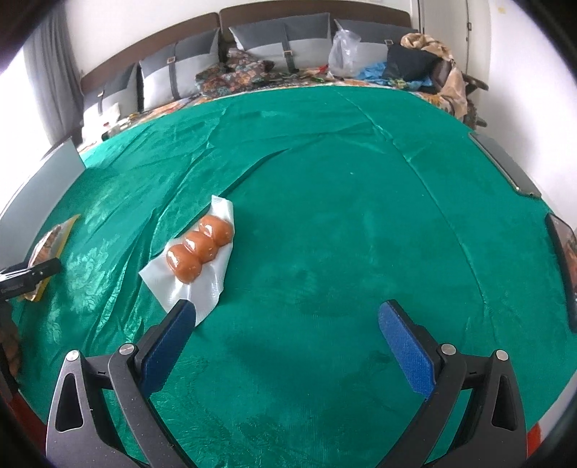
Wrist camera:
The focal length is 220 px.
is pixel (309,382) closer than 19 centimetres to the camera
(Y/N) Y
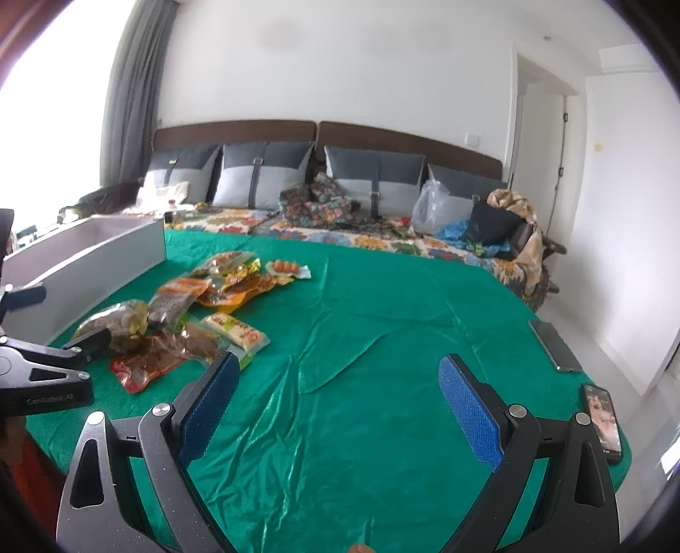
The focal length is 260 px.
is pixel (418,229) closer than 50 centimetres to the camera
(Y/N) N
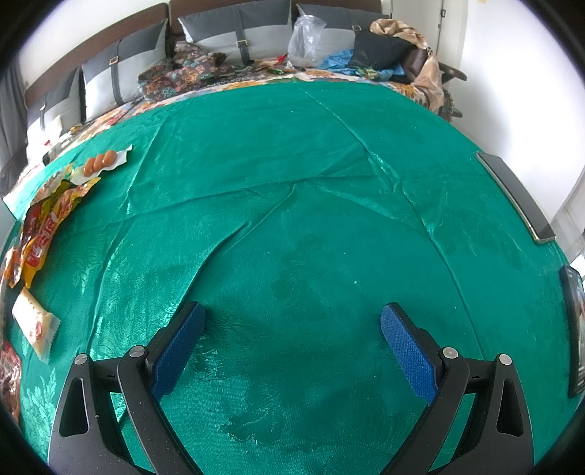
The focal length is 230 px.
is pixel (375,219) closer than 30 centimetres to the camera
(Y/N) Y
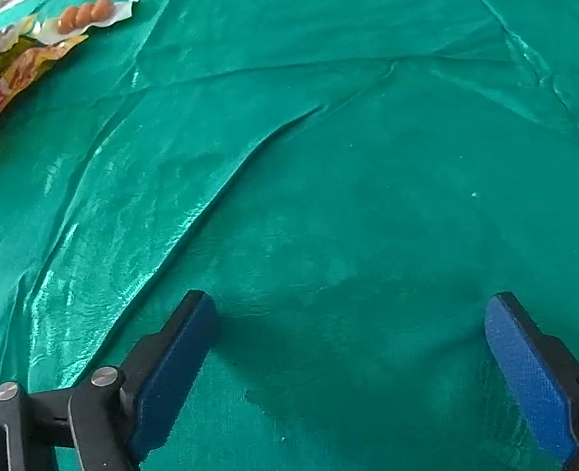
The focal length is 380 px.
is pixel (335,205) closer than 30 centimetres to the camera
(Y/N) Y
